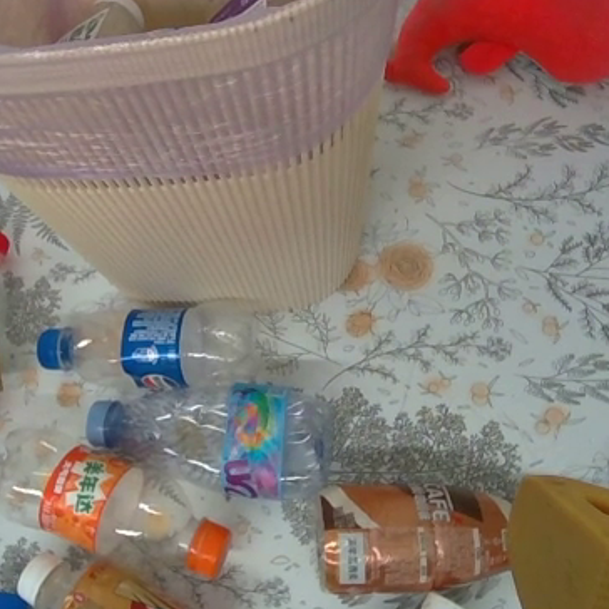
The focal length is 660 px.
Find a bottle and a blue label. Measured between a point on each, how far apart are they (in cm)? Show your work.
Bottle: at (255, 440), depth ≈ 40.1 cm
Blue label: at (151, 332), depth ≈ 44.1 cm
Offset across the image ≈ 9.2 cm
Depth offset = 44.1 - 40.1 = 4.0 cm
Total distance = √(offset across the image² + depth offset²) = √(9.2² + 4.0²) = 10.0 cm
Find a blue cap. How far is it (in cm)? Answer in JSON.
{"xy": [2, 608], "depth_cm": 40.4}
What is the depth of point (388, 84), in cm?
55.9
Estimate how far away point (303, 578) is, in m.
0.41
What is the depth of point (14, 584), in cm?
44.0
